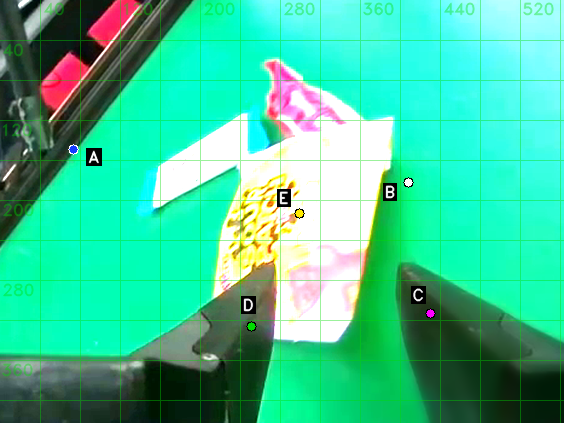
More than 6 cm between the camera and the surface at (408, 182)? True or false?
True.

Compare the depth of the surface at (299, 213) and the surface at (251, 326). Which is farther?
The surface at (299, 213).

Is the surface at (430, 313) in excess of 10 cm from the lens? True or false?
False.

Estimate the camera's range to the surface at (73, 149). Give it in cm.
38.3 cm.

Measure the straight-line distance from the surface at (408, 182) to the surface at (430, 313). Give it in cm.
7.1 cm.

